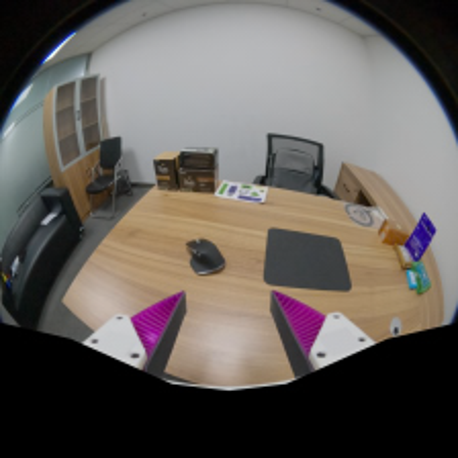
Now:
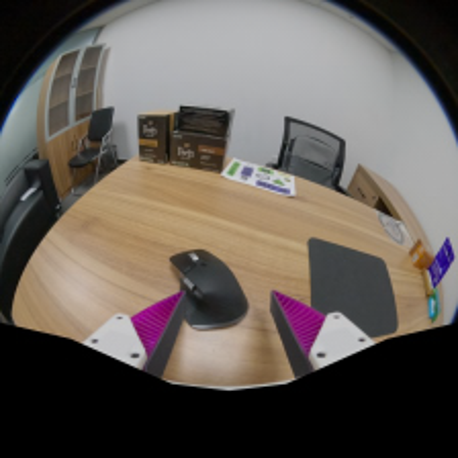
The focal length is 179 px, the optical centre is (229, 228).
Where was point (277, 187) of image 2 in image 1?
[252, 197]
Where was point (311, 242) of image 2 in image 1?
[270, 230]
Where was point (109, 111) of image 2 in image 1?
[117, 140]
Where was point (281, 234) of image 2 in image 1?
[250, 227]
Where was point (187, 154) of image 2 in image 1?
[190, 183]
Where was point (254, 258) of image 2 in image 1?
[232, 241]
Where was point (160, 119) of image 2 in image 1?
[169, 162]
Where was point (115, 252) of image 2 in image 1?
[154, 245]
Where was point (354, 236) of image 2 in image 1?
[311, 224]
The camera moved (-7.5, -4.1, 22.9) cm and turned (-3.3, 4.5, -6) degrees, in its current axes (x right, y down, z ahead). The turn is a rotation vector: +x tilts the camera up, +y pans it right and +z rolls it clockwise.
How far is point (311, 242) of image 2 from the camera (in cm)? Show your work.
Same point in image 1: (270, 230)
Lens distortion: too large to triangulate
Estimated depth ~ 32.4 cm
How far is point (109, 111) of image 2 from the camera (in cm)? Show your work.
Same point in image 1: (117, 140)
Lens distortion: too large to triangulate
Estimated depth ~ 117.7 cm
